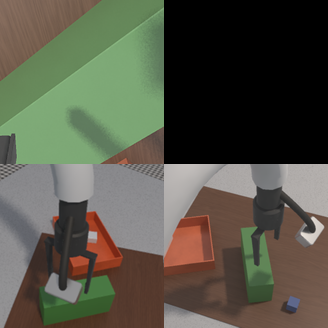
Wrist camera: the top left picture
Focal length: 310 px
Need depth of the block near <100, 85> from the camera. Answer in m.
about 0.167 metres
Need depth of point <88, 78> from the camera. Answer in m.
about 0.164 metres
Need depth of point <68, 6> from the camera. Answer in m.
about 0.230 metres
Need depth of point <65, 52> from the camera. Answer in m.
about 0.197 metres
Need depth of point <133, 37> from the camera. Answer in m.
about 0.155 metres
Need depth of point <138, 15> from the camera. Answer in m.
about 0.162 metres
